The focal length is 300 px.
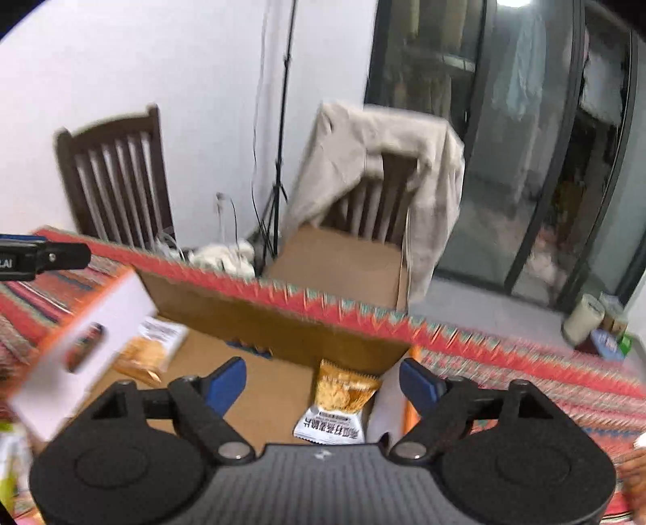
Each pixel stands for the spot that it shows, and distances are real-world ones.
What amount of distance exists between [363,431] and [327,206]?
2.736 ft

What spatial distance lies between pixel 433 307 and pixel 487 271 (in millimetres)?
545

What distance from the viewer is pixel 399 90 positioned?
1.33 m

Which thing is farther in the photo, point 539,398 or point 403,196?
point 403,196

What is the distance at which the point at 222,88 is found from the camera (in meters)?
1.01

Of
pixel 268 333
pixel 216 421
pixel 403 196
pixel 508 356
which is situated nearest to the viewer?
pixel 216 421

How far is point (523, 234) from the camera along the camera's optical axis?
1.53 meters

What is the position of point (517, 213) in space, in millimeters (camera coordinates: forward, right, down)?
(1506, 1175, -475)

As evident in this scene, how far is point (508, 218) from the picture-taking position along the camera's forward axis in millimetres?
1543

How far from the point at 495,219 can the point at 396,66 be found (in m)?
1.07

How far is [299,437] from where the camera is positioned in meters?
0.24

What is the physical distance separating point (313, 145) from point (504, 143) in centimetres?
118.9

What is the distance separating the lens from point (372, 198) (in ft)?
3.15

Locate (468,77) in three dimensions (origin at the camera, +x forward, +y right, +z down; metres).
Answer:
(1.168, 0.778, -1.154)

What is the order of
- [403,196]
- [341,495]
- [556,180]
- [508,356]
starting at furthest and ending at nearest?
[556,180], [403,196], [508,356], [341,495]

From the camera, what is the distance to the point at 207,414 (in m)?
0.07

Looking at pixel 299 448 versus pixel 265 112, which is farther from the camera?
pixel 265 112

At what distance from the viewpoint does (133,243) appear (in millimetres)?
846

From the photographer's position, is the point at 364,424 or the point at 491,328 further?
the point at 491,328

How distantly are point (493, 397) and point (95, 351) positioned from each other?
0.34 m

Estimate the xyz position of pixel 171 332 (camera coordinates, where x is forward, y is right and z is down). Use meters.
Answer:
(0.304, -0.171, 0.046)

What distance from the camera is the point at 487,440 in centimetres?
5.4

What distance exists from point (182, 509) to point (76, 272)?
1.759ft
